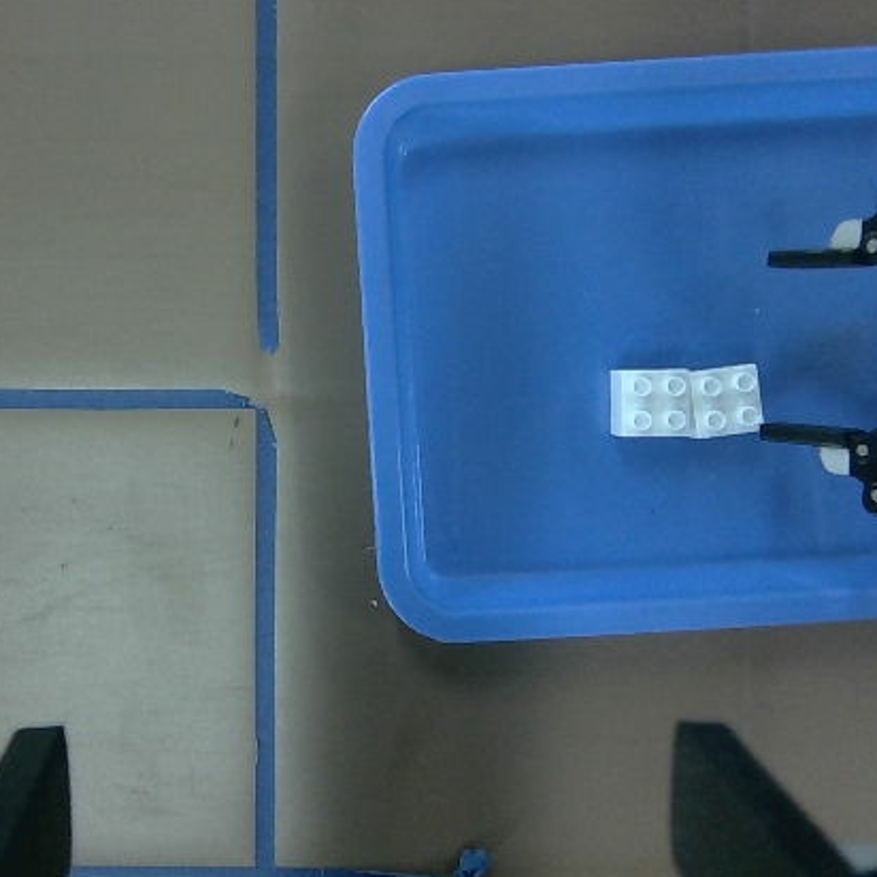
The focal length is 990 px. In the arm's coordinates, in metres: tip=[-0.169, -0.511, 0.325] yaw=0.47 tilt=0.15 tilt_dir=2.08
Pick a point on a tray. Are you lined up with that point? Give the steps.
Tray: pixel (379, 399)
Going straight down, the gripper lands at: (335, 521)
Offset right in the image ≈ 0.021 m
Offset up in the image ≈ 0.060 m
Image right, in the arm's axes = (cos(yaw), sin(yaw)) = (cos(0.47), sin(0.47)) = (0.892, 0.453)
Image up, in the arm's axes = (-sin(yaw), cos(yaw)) = (-0.453, 0.892)
Move = offset right × image right + offset up × image up = 0.021 × (0.892, 0.453) + 0.060 × (-0.453, 0.892) = (-0.008, 0.063) m
Target = tip + move = (-0.169, -0.511) + (-0.008, 0.063) = (-0.177, -0.448) m
Length of the move = √((-0.008)² + 0.063²) = 0.064 m
Lined up (within 0.02 m)? 0.064 ≥ 0.02, so no
